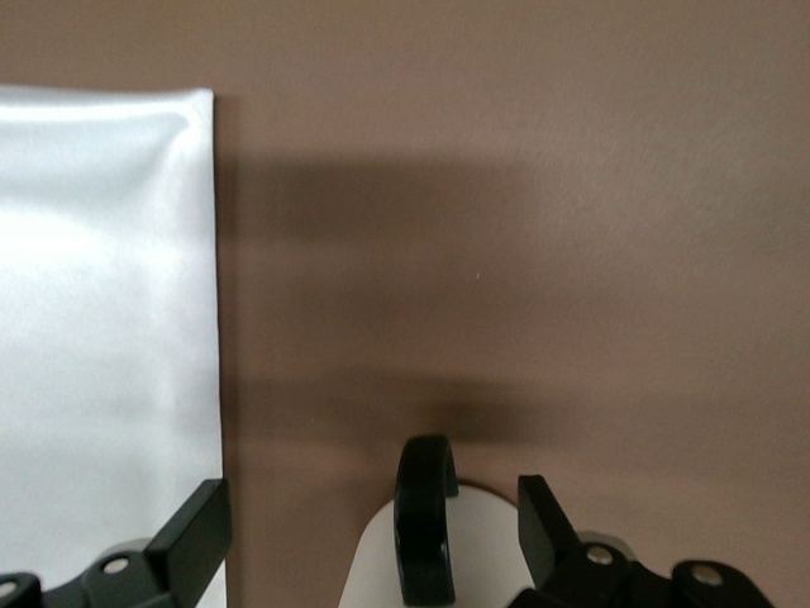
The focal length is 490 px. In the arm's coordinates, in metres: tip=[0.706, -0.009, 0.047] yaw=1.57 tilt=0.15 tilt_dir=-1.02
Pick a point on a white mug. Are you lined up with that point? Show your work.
White mug: pixel (423, 545)
Going straight down, the gripper lands at: (399, 412)
Error right in the image ≈ 0.018 m
Error up in the image ≈ -0.010 m
Image right, in the arm's axes = (cos(yaw), sin(yaw)) = (cos(1.57), sin(1.57)) = (0.001, 1.000)
Image up, in the arm's axes = (-sin(yaw), cos(yaw)) = (-1.000, 0.001)
Move = error right × image right + error up × image up = 0.018 × (0.001, 1.000) + (-0.010) × (-1.000, 0.001) = (0.010, 0.018) m
Goal = tip + move = (0.706, -0.009) + (0.010, 0.018) = (0.716, 0.009) m
Distance to move = √(0.010² + 0.018²) = 0.021 m
Lined up (within 0.02 m)? 0.021 ≥ 0.02, so no
